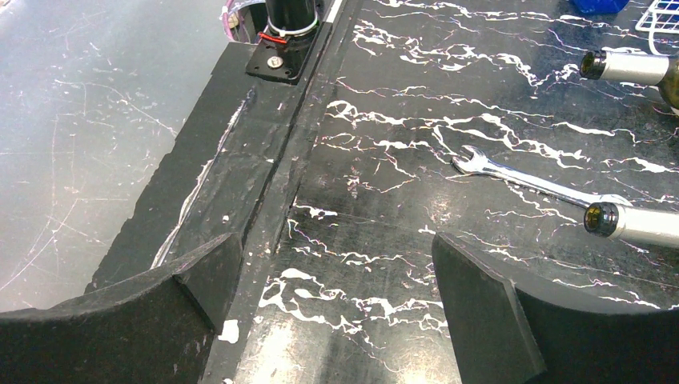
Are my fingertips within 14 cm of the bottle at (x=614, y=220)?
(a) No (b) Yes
a

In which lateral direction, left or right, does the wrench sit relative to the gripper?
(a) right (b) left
a

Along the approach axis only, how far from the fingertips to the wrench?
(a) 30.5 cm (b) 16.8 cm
b

